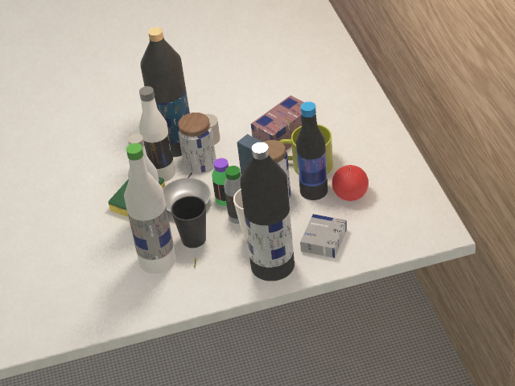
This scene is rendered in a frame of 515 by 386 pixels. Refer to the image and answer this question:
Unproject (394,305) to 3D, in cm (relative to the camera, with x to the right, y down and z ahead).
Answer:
(37.6, 30.9, 307.6)

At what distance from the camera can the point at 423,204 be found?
2.342 m

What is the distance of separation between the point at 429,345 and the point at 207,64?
37.14 inches

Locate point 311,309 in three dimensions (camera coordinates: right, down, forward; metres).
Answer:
(0.147, 0.320, 3.093)

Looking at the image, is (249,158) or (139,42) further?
(139,42)

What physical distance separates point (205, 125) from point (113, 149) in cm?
26.9

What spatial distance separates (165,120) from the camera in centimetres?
239.2

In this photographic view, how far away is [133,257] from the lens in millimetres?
2300

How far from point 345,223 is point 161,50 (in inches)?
20.78

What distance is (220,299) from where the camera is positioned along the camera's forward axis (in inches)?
86.47

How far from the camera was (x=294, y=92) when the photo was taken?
2654 mm

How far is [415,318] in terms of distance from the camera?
9.969ft

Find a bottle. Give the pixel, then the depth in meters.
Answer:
[166, 83], 2.380 meters

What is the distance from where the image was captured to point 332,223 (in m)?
2.283

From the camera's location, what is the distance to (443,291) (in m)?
2.921

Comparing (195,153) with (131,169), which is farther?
(195,153)

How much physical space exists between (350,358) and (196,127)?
0.884 metres

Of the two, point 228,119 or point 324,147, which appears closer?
point 324,147
